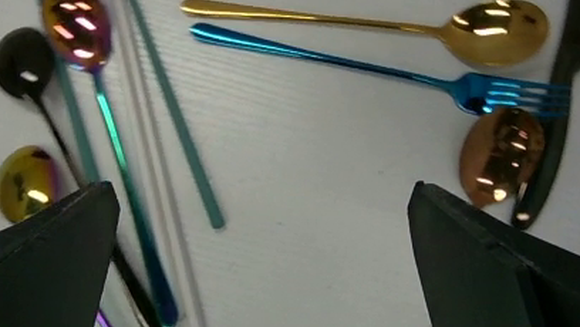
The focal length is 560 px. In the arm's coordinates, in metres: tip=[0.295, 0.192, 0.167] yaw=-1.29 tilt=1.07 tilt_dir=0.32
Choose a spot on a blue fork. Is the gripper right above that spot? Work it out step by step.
Blue fork: at (378, 70)
Where the gripper would land: (285, 218)
Offset right in the picture ~ 0.054 m
Offset up in the picture ~ 0.083 m
Picture right, in the arm's axes = (cos(yaw), sin(yaw)) = (cos(-1.29), sin(-1.29)) = (0.277, -0.961)
Picture up, in the arm's axes = (-sin(yaw), cos(yaw)) = (0.961, 0.277)
Move = offset right * picture right + offset up * picture up = 0.054 * (0.277, -0.961) + 0.083 * (0.961, 0.277) = (0.095, -0.029) m
Goal = tip + move = (0.295, 0.192) + (0.095, -0.029) = (0.390, 0.163) m
Length of the move = sqrt(0.095**2 + (-0.029)**2) = 0.099 m
Lined up (within 0.02 m)? 0.099 >= 0.02, so no
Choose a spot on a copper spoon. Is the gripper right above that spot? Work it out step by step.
Copper spoon: at (502, 154)
Where the gripper would land: (285, 218)
Offset right in the picture ~ 0.113 m
Offset up in the picture ~ 0.032 m
Picture right, in the arm's axes = (cos(yaw), sin(yaw)) = (cos(-1.29), sin(-1.29)) = (0.277, -0.961)
Picture up, in the arm's axes = (-sin(yaw), cos(yaw)) = (0.961, 0.277)
Move = offset right * picture right + offset up * picture up = 0.113 * (0.277, -0.961) + 0.032 * (0.961, 0.277) = (0.062, -0.100) m
Goal = tip + move = (0.295, 0.192) + (0.062, -0.100) = (0.357, 0.092) m
Length of the move = sqrt(0.062**2 + (-0.100)**2) = 0.118 m
Lined up (within 0.02 m)? 0.118 >= 0.02, so no
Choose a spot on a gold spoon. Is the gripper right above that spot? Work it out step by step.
Gold spoon: at (499, 33)
Where the gripper would land: (285, 218)
Offset right in the picture ~ 0.118 m
Offset up in the picture ~ 0.097 m
Picture right, in the arm's axes = (cos(yaw), sin(yaw)) = (cos(-1.29), sin(-1.29)) = (0.277, -0.961)
Picture up, in the arm's axes = (-sin(yaw), cos(yaw)) = (0.961, 0.277)
Move = offset right * picture right + offset up * picture up = 0.118 * (0.277, -0.961) + 0.097 * (0.961, 0.277) = (0.126, -0.087) m
Goal = tip + move = (0.295, 0.192) + (0.126, -0.087) = (0.421, 0.105) m
Length of the move = sqrt(0.126**2 + (-0.087)**2) = 0.153 m
Lined up (within 0.02 m)? 0.153 >= 0.02, so no
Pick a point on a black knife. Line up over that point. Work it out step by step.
Black knife: at (570, 63)
Where the gripper would land: (285, 218)
Offset right in the picture ~ 0.160 m
Offset up in the picture ~ 0.084 m
Picture right, in the arm's axes = (cos(yaw), sin(yaw)) = (cos(-1.29), sin(-1.29)) = (0.277, -0.961)
Picture up, in the arm's axes = (-sin(yaw), cos(yaw)) = (0.961, 0.277)
Move = offset right * picture right + offset up * picture up = 0.160 * (0.277, -0.961) + 0.084 * (0.961, 0.277) = (0.125, -0.130) m
Goal = tip + move = (0.295, 0.192) + (0.125, -0.130) = (0.420, 0.062) m
Length of the move = sqrt(0.125**2 + (-0.130)**2) = 0.180 m
Already lined up (within 0.02 m)? 0.180 >= 0.02, so no
